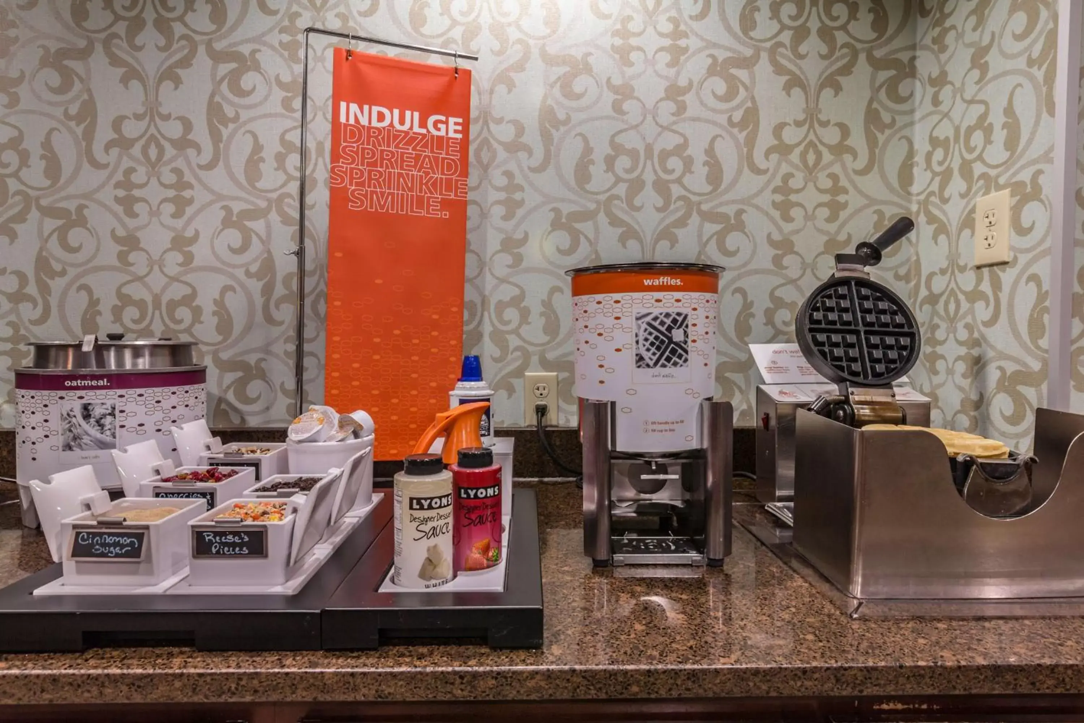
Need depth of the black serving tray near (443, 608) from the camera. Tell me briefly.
Maybe 0.90 m.
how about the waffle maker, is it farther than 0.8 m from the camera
Yes
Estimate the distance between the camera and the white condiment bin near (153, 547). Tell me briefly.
Roughly 0.94 m from the viewpoint.
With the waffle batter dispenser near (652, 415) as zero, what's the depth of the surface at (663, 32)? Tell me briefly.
The surface at (663, 32) is farther by 0.58 m.
